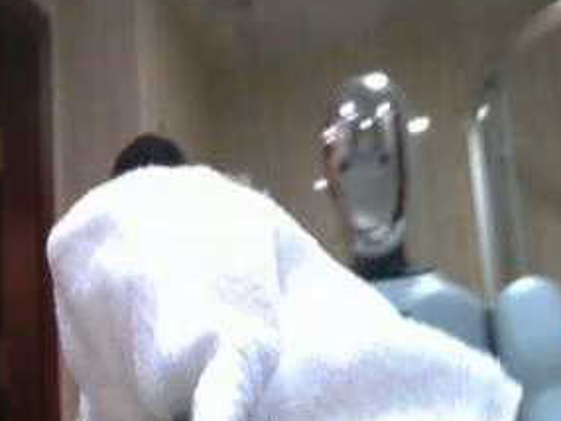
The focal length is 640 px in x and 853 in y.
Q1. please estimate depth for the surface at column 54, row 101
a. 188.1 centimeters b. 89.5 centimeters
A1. a.

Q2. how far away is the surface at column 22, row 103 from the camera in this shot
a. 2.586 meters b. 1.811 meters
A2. b.

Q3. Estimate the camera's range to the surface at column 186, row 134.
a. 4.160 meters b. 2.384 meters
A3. b.

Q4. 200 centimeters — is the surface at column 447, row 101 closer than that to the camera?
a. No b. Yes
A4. a.

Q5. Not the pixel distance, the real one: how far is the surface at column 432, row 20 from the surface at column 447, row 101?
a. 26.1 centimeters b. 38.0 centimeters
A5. a.

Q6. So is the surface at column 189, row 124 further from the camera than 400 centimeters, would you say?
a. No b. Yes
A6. a.

